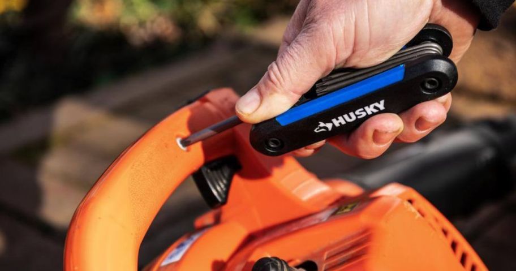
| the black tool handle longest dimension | 116 mm |
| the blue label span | 73 mm |
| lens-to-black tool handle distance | 529 mm |
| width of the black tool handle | 20 mm |
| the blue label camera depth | 526 mm |
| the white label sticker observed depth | 570 mm |
